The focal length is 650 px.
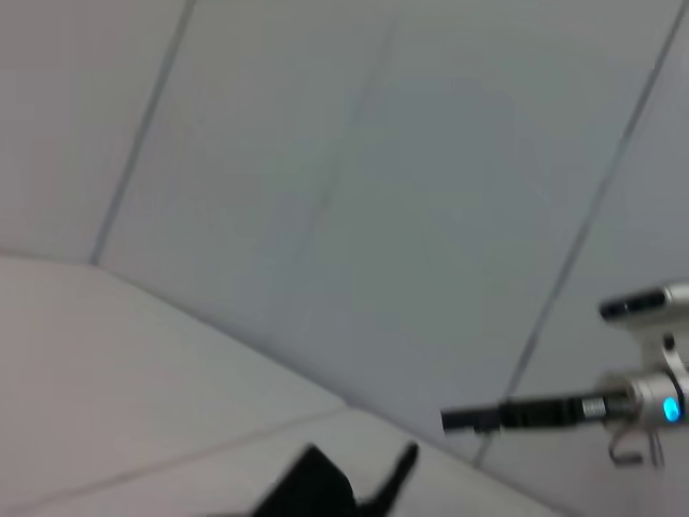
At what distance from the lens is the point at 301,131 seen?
41.93 inches

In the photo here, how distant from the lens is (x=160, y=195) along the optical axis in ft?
3.839

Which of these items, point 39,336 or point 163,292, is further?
point 163,292

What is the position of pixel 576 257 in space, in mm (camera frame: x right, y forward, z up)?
(322, 890, 6)

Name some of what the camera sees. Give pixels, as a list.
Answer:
- shirt (322,489)

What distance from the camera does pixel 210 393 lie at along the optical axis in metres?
0.823

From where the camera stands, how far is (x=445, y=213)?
38.06 inches

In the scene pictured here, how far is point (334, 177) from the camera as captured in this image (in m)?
1.044

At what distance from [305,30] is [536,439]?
2.342 feet

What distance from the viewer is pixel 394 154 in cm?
100.2

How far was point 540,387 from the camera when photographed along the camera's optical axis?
903 mm

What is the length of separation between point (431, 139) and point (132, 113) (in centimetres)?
52.7

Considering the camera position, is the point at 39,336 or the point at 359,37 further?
the point at 359,37

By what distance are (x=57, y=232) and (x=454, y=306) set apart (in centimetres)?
68.0

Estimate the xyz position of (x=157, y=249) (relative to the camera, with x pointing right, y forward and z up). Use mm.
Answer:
(-321, 1175, 24)

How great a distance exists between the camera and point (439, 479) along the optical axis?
83.4 centimetres

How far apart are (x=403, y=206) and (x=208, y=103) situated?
395mm
